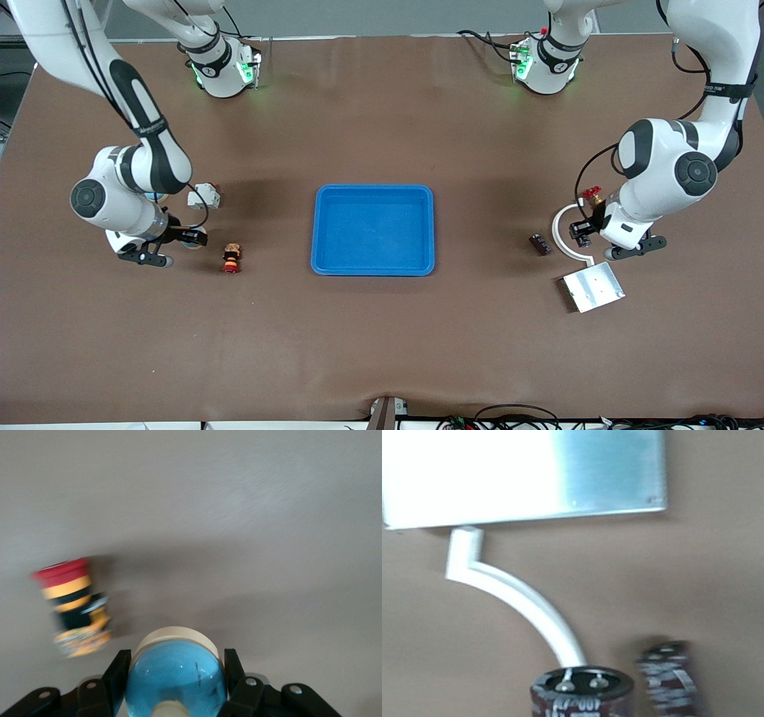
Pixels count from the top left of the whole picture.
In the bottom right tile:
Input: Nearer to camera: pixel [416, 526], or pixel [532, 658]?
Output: Pixel [416, 526]
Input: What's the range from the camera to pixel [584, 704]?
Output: Around 131 mm
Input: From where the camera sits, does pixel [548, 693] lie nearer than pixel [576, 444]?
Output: Yes
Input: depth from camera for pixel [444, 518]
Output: Around 242 mm
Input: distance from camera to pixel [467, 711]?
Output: Around 290 mm
